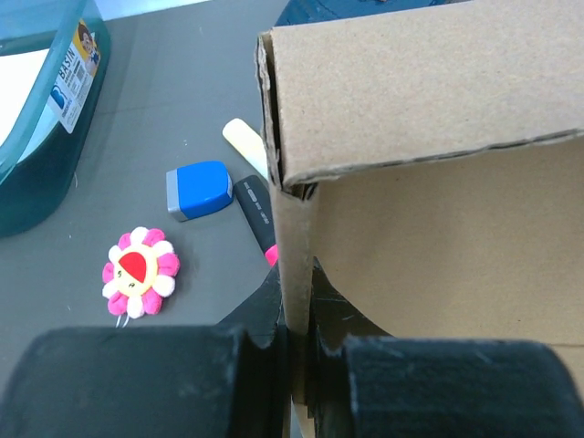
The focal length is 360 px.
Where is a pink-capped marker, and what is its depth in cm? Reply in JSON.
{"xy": [250, 191], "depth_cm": 29.3}
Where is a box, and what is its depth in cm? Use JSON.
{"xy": [424, 128], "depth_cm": 6.4}
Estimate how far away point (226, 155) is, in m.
0.333
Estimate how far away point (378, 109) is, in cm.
6.7
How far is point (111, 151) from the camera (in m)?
0.361
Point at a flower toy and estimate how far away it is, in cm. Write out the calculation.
Location: (140, 269)
Endpoints: (134, 318), (146, 228)
Size in the image = sqrt((146 - 134)^2 + (318 - 228)^2) = 91 px
Real size: about 6.9 cm
Distance from the camera = focal length * real size / size in the image = 360 * 6.9 / 91 = 27.3 cm
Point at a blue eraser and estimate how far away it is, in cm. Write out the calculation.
Location: (199, 187)
Endpoints: (167, 197), (231, 181)
Size in the image = sqrt((231 - 167)^2 + (197 - 181)^2) = 66 px
Real size: about 5.5 cm
Distance from the camera = focal length * real size / size in the image = 360 * 5.5 / 66 = 30.0 cm
